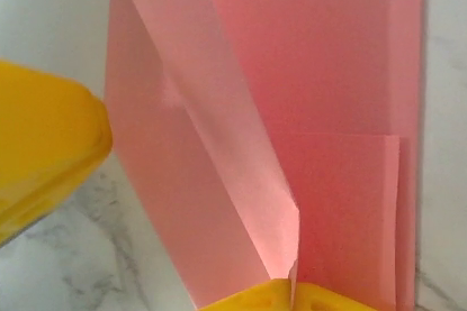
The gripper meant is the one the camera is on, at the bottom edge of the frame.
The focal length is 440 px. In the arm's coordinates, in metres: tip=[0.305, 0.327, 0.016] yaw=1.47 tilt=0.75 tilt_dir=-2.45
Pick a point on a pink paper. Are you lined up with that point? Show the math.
Pink paper: at (323, 30)
Going straight down, the gripper lands at: (300, 301)
Gap right in the picture: about 0.008 m
Gap up in the picture: about 0.058 m
Picture right, in the arm's axes = (cos(yaw), sin(yaw)) = (cos(1.47), sin(1.47)) = (0.101, 0.995)
Picture up, in the arm's axes = (-sin(yaw), cos(yaw)) = (-0.995, 0.101)
Move = gap right * picture right + gap up * picture up = 0.008 * (0.101, 0.995) + 0.058 * (-0.995, 0.101) = (-0.057, 0.014) m
Goal = tip + move = (0.305, 0.327) + (-0.057, 0.014) = (0.248, 0.341) m
Distance to move = sqrt((-0.057)^2 + 0.014^2) = 0.059 m
Lined up (within 0.02 m)? 0.059 >= 0.02, so no
